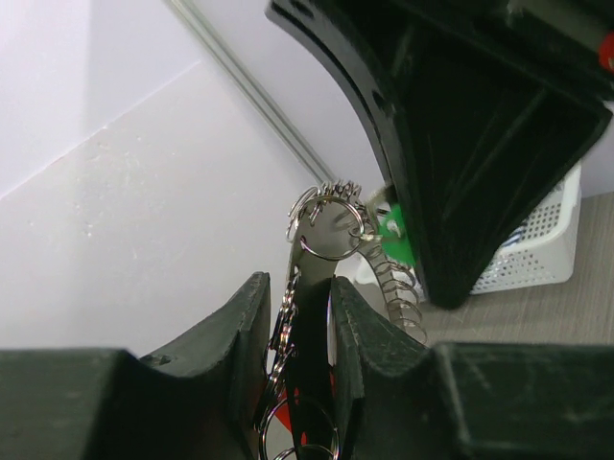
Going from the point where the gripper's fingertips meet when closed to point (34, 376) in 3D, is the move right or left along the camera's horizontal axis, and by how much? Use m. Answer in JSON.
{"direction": "left", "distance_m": 0.018}

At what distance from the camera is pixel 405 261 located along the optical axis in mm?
148

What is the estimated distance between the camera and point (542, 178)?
0.129 metres

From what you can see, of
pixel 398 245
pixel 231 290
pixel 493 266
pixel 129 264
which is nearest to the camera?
pixel 398 245

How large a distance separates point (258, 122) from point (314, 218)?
81.7cm

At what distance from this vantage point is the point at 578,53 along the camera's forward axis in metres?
0.103

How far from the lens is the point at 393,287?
0.144m

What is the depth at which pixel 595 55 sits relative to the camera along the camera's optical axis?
0.104 metres

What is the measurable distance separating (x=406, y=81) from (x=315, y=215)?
4.9 cm

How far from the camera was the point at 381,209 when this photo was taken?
0.468 ft

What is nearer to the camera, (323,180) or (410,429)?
(410,429)

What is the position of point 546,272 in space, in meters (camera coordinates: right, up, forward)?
(0.313, -0.056, 0.539)

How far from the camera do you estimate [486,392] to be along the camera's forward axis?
0.032 meters

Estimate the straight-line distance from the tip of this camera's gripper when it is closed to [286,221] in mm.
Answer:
761

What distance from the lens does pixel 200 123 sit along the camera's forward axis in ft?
2.719

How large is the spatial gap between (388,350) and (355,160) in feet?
2.805

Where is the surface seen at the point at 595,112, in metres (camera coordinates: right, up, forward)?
(0.080, 0.033, 0.115)

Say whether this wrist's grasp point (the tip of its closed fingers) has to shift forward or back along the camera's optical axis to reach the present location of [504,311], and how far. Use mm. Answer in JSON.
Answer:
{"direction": "forward", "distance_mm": 432}

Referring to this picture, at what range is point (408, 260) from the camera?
14.6 cm

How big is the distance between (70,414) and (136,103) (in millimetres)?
827

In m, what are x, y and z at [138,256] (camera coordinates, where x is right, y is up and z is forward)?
(-0.293, -0.046, 0.717)

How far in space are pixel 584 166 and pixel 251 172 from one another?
0.596 meters

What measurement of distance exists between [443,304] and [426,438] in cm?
11.1

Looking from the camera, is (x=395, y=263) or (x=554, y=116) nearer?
(x=554, y=116)

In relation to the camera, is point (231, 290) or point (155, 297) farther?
point (231, 290)

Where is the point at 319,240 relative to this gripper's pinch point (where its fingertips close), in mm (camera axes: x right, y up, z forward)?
(7, 16, -15)

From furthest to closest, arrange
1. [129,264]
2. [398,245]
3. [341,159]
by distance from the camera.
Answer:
1. [341,159]
2. [129,264]
3. [398,245]
